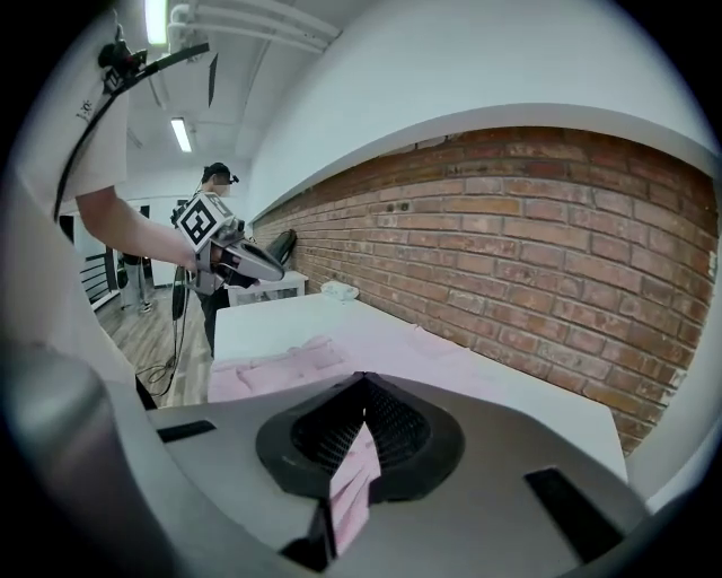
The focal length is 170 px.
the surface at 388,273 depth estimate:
70.3 cm.
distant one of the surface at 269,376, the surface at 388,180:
The surface at 388,180.
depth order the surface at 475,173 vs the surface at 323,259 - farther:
The surface at 323,259.
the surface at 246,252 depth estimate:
24.7 cm.
